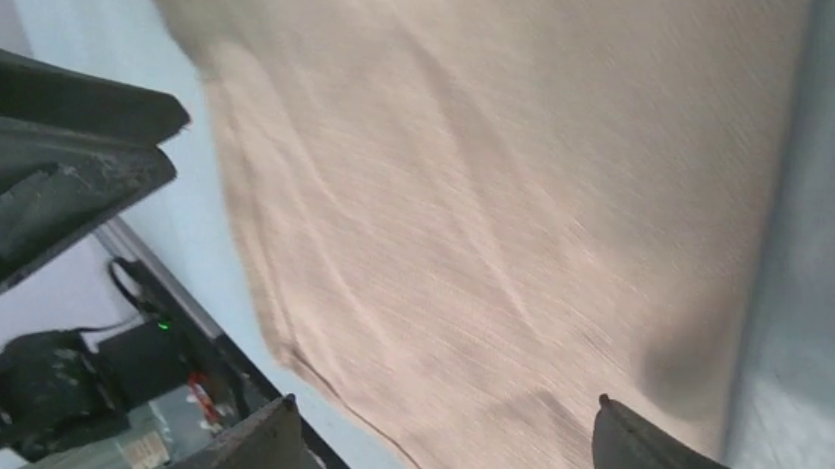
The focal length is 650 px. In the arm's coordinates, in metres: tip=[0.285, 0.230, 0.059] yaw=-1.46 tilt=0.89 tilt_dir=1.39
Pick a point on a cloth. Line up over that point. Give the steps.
Cloth: pixel (502, 129)
Where the gripper would land: (581, 326)
Error right in the image ≈ -0.033 m
Error up in the image ≈ 0.044 m
Image right, in the arm's axes = (cos(yaw), sin(yaw)) = (cos(-1.46), sin(-1.46)) = (0.111, -0.994)
Image up, in the arm's axes = (-sin(yaw), cos(yaw)) = (0.994, 0.111)
Move = error right · image right + error up · image up = -0.033 · (0.111, -0.994) + 0.044 · (0.994, 0.111) = (0.040, 0.038) m
Goal = tip + move = (0.285, 0.230) + (0.040, 0.038) = (0.325, 0.268) m
Distance to move = √(0.040² + 0.038²) = 0.055 m
Lined up already (within 0.02 m)? 0.055 ≥ 0.02, so no
